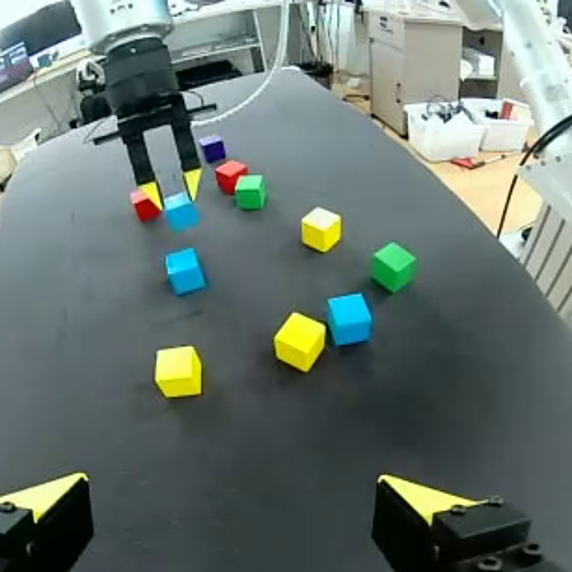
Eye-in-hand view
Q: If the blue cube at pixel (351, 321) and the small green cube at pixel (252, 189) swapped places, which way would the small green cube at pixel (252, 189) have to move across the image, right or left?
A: right
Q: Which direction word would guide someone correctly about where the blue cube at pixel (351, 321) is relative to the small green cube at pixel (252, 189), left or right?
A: right
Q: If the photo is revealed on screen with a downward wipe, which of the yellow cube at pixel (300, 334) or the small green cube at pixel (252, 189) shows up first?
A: the small green cube
